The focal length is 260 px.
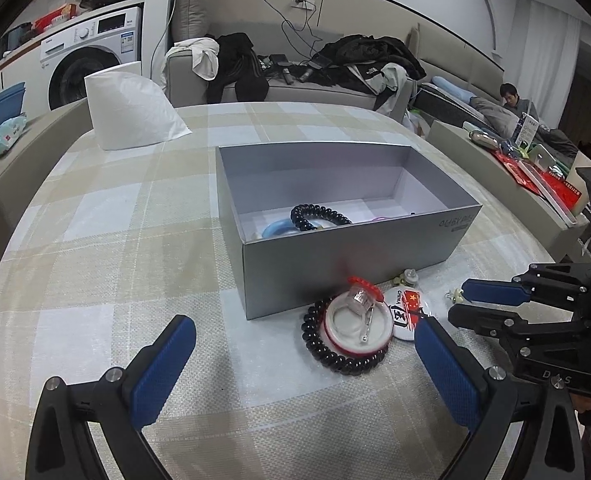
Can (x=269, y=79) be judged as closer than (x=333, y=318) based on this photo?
No

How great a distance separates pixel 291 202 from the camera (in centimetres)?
21.8

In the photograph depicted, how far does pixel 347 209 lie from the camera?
23.1 centimetres

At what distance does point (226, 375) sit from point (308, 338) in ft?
0.161

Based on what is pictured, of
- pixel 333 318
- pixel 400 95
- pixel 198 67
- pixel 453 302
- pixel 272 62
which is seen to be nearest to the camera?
pixel 333 318

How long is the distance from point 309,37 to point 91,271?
5.897 feet

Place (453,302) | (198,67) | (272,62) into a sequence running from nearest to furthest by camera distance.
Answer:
(453,302) < (198,67) < (272,62)

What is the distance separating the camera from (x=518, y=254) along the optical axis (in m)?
0.229

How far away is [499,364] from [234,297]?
0.199 m

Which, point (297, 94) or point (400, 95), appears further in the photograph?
point (400, 95)

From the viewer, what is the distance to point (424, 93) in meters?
1.677

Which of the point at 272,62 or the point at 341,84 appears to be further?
the point at 341,84

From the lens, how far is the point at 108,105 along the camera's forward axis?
0.784 ft

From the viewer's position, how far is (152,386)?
6.5cm

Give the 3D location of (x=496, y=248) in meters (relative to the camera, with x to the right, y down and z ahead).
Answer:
(0.230, 0.008, 0.229)

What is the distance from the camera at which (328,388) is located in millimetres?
119

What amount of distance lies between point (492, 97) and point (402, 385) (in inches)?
132.52

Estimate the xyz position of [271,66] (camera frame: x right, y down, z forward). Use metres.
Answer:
(-0.125, -0.868, 1.072)

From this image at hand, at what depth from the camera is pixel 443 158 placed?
0.403 meters

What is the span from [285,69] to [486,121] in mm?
1379

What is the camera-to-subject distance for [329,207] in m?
0.229

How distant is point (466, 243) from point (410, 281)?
0.116 metres

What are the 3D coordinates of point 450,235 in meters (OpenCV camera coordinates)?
(0.115, -0.004, 0.167)
